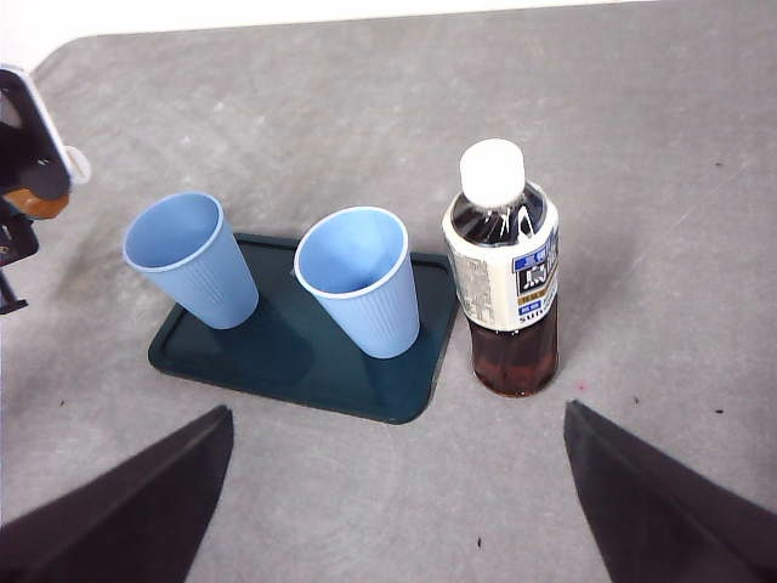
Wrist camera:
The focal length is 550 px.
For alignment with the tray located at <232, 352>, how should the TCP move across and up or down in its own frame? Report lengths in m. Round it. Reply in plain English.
Go 0.15 m left and 0.16 m down.
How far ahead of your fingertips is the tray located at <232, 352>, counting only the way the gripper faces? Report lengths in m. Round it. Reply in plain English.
About 0.33 m.
